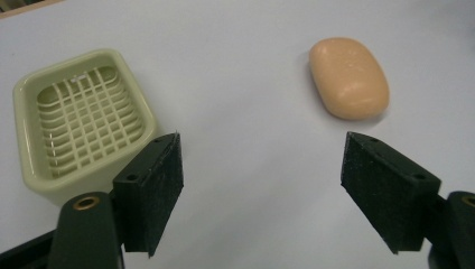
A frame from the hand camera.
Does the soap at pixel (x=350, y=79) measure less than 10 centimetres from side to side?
Yes.

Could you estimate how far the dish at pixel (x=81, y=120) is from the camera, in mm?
The dish at pixel (x=81, y=120) sits about 186 millimetres away.

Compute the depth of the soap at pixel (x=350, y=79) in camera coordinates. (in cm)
19.3 centimetres from the camera.

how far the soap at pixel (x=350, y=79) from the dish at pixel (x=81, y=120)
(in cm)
Roughly 21.3 centimetres.

